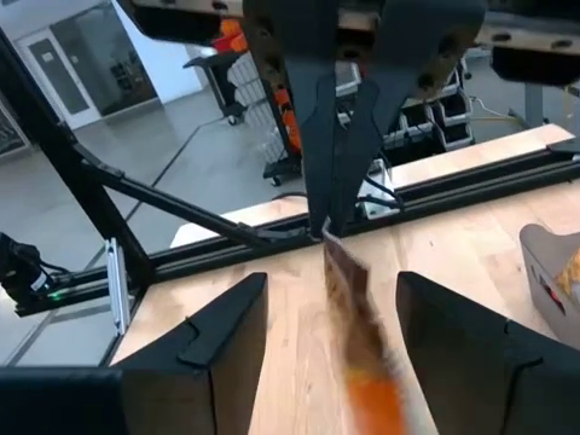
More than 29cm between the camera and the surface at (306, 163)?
No
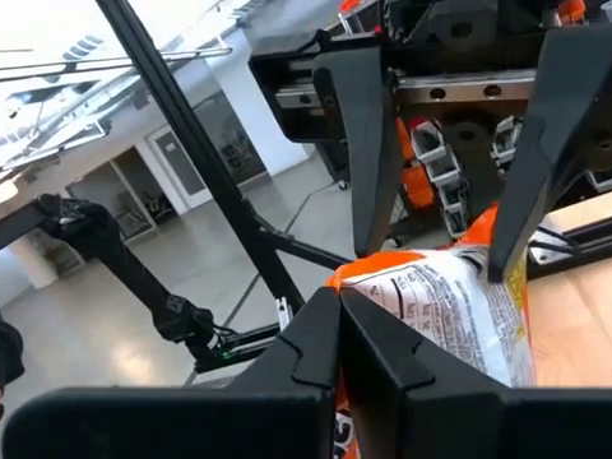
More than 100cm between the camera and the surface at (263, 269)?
No
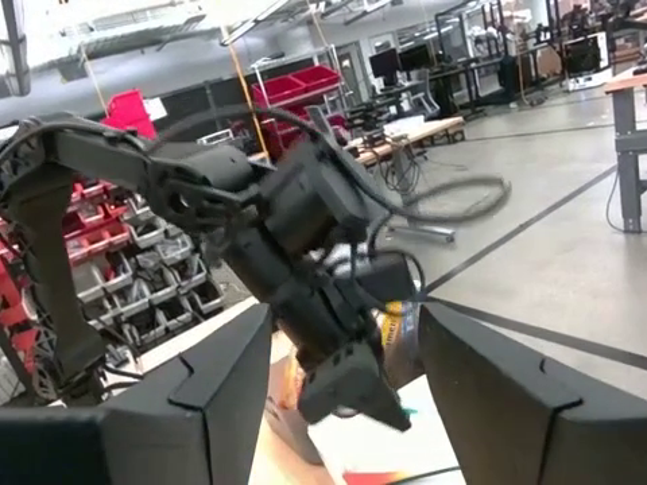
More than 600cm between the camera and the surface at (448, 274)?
No
